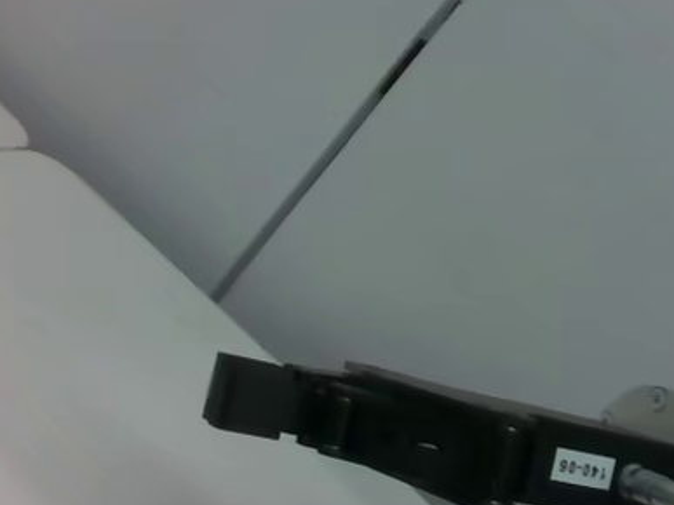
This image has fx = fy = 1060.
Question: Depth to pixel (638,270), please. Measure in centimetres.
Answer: approximately 63.2 cm

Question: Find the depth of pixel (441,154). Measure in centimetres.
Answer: approximately 65.3 cm

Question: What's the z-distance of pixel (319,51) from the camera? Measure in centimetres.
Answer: approximately 66.7 cm

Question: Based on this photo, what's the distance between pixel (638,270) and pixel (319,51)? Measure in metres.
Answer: approximately 0.237 m

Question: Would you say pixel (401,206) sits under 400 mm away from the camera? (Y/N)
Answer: N

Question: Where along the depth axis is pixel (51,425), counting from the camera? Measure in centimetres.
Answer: approximately 45.2 cm

